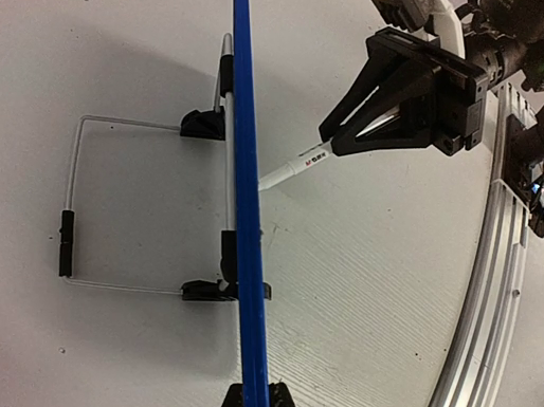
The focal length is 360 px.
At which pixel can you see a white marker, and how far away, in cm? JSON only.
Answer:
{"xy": [296, 162], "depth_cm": 23.7}

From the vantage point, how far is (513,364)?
380 mm

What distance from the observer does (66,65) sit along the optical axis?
322 millimetres

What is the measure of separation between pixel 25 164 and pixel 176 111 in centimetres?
15.7

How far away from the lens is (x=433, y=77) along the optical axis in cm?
20.7

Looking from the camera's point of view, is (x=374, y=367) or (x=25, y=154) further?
(x=374, y=367)

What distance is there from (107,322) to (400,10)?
0.300 metres

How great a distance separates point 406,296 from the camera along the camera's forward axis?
362mm

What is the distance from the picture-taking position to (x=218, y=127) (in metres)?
0.333

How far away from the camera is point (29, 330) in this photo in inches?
8.90

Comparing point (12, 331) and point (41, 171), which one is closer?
point (12, 331)

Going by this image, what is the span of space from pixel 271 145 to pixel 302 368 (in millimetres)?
221

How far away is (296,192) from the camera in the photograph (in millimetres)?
360

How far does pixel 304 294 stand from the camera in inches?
12.70

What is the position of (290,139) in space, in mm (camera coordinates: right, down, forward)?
(20, -69, 383)

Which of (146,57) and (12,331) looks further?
(146,57)

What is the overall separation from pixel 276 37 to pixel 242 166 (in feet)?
1.342

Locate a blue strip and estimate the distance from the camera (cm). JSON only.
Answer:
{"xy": [246, 208], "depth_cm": 8.9}

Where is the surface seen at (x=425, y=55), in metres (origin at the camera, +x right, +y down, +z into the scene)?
(0.105, -0.101, 0.217)
